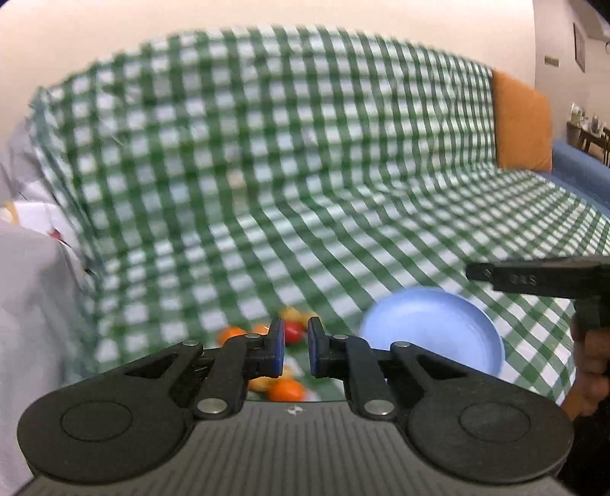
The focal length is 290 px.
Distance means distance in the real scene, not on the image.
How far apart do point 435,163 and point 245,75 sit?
616mm

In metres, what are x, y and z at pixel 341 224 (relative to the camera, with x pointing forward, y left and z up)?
(0.578, -0.090, 0.062)

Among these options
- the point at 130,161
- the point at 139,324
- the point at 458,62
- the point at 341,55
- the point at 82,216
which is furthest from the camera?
the point at 458,62

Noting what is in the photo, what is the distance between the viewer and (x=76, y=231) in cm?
41.1

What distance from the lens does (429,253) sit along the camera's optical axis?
0.498 m

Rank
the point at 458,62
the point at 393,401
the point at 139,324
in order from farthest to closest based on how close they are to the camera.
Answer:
the point at 458,62, the point at 139,324, the point at 393,401

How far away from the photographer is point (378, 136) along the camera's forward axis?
676 millimetres

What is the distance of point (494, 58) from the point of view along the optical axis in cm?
85.0

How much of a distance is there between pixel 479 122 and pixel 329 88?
2.168 feet

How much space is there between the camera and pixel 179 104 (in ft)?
1.561

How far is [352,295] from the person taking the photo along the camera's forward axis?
0.424 meters

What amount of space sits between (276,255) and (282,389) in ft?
0.890

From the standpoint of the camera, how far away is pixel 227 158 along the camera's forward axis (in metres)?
0.554

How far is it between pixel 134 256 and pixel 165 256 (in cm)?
7.7

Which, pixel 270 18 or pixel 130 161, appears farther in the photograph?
pixel 270 18

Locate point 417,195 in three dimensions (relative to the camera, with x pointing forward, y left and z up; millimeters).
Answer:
(678, -310, 153)

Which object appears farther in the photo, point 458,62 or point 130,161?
point 458,62

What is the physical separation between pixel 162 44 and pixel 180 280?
1.606 feet

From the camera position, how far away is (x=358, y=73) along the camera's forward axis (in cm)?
60.1

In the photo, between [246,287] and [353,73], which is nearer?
[246,287]

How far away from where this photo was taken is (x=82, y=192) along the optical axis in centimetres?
42.9

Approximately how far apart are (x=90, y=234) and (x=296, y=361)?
435 mm

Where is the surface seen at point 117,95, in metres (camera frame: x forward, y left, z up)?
(0.414, 0.357, 0.315)
